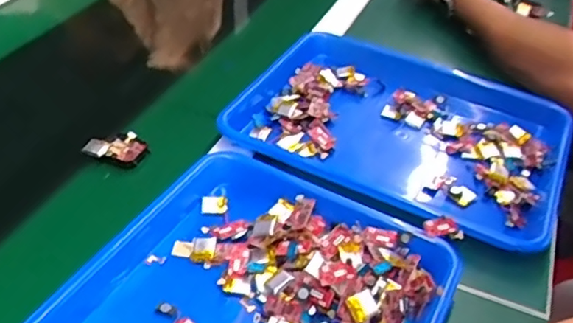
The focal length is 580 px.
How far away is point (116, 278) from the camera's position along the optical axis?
1.492ft

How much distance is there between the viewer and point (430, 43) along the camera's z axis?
0.834 m

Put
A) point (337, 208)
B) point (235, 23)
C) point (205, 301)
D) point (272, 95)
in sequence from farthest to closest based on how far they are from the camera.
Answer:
point (235, 23) → point (272, 95) → point (337, 208) → point (205, 301)

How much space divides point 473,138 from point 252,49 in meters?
1.021

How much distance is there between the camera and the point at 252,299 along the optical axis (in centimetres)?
44.9

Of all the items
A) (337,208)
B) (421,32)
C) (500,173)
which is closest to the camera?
(337,208)

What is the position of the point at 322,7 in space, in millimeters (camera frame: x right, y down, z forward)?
(89, -382, 1443)

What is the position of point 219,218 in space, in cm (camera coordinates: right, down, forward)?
(-5.9, 5.0, 51.1)

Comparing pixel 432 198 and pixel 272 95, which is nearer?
pixel 432 198

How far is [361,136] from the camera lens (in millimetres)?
602

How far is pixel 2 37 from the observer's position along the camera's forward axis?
1.322 metres

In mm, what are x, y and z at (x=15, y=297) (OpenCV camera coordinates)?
(-284, 142, 614)

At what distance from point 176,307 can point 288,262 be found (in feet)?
0.297

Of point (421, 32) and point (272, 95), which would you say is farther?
point (421, 32)

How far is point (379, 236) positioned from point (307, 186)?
0.252ft

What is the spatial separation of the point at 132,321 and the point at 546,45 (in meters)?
0.535

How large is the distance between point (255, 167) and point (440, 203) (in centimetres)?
17.9

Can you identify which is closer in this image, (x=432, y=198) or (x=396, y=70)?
(x=432, y=198)

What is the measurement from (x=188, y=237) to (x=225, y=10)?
1272 millimetres

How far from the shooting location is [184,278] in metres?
0.460

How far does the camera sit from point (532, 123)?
24.80 inches

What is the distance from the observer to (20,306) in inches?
24.35

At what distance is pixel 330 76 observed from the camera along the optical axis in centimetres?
67.0
